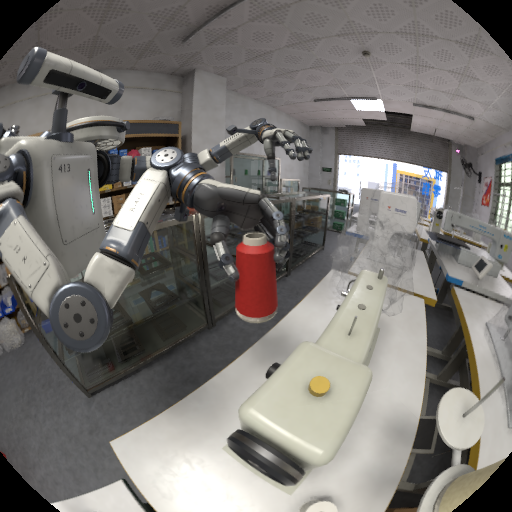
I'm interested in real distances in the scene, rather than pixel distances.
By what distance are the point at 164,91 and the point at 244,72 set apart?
3.965ft

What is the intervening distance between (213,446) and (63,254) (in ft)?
1.611

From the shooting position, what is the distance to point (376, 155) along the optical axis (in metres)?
4.150

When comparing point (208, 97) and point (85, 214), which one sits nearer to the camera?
point (85, 214)

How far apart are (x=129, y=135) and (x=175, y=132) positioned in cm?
60.0

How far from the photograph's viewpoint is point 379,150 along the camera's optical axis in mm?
4039

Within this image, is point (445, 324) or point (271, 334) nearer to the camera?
point (271, 334)

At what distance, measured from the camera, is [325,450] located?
11.5cm

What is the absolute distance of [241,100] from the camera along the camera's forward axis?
2879 mm

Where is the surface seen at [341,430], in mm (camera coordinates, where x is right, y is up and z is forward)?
(92, -188, 134)

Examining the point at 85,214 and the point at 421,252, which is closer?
the point at 85,214

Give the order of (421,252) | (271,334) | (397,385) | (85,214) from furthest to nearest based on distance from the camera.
(421,252)
(271,334)
(397,385)
(85,214)

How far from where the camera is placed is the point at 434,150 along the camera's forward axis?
116.72 inches

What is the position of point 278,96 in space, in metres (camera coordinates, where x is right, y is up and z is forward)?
(0.443, 3.143, 2.904)

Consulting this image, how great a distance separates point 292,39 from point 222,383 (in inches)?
111.72

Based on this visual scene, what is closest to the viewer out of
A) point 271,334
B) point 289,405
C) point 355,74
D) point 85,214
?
point 289,405

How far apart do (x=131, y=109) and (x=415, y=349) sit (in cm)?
331.7

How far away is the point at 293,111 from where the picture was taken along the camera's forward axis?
373.8 cm

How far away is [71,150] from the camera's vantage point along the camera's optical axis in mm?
222

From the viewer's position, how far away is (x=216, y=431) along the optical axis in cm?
29.8

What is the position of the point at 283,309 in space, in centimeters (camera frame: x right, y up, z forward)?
(26.3, -51.2, 179.7)

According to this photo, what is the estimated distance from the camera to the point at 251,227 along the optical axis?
305 millimetres

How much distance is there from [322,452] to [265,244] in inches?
9.89
